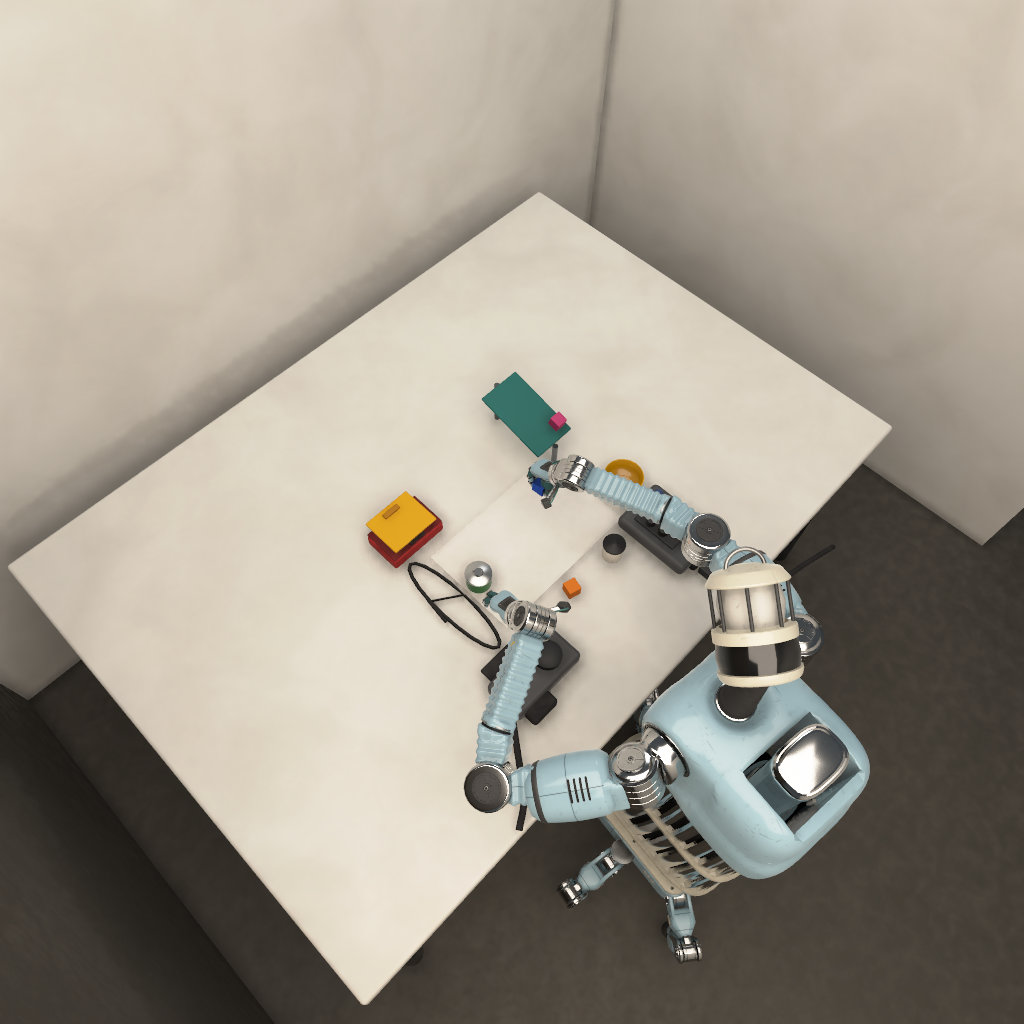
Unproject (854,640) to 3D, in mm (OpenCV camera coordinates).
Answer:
(1179, 442, 2887)

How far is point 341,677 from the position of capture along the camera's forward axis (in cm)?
201.7

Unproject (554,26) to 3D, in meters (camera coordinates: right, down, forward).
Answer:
(0.130, -1.489, 2.572)

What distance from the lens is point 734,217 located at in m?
2.926

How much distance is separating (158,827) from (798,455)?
220.1 cm

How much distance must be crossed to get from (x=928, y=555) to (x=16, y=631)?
10.009 ft

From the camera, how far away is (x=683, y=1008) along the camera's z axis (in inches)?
92.29

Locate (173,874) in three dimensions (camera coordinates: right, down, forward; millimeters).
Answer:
(-1008, 1079, 2497)

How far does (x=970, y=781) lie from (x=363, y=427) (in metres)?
2.189

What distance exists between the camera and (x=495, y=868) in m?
2.516

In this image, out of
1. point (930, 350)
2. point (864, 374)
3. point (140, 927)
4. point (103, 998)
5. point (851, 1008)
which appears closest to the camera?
point (103, 998)

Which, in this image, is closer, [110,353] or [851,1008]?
[110,353]

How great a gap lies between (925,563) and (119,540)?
8.736 feet

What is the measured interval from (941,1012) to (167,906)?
216.7cm

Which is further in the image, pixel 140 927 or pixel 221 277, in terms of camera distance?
pixel 221 277

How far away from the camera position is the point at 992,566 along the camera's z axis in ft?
9.953

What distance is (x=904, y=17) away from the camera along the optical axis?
212.1 centimetres

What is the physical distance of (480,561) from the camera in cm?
211.2

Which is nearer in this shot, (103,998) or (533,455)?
(103,998)

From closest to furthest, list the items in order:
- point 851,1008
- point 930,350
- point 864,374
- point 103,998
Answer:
point 103,998
point 851,1008
point 930,350
point 864,374

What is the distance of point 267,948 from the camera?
2.404 metres

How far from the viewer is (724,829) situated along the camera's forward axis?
1544 millimetres

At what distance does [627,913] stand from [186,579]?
5.169 feet
